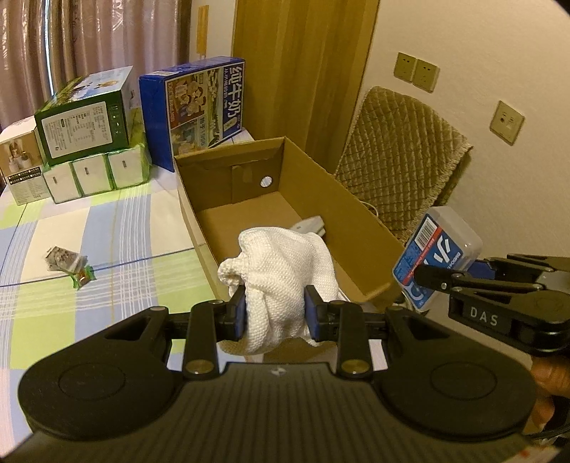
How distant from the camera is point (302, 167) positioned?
46.5 cm

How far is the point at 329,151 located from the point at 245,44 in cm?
57.3

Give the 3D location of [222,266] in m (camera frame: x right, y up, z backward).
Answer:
(-0.030, -0.022, -0.143)

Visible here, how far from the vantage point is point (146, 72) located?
1.195 meters

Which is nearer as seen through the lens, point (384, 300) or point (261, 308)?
point (261, 308)

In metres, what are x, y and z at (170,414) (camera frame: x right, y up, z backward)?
(-0.022, -0.039, -0.042)

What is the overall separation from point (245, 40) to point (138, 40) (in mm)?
909

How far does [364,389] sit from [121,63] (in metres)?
1.590

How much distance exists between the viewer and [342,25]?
68.3 centimetres

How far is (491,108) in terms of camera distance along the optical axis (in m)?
0.479

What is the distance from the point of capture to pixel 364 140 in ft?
2.854

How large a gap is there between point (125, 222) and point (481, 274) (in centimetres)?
55.1

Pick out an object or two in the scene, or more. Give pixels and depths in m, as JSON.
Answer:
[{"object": "white cloth", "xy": [285, 271], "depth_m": 0.138}, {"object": "checked worktop", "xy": [107, 227], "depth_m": 0.445}, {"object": "open cardboard box", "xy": [356, 227], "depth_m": 0.382}]

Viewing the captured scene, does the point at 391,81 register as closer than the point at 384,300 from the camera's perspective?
No

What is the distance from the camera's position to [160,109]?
484mm

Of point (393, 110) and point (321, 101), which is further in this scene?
point (321, 101)

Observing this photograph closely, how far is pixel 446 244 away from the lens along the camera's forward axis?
0.179m

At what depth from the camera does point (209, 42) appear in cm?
81.0
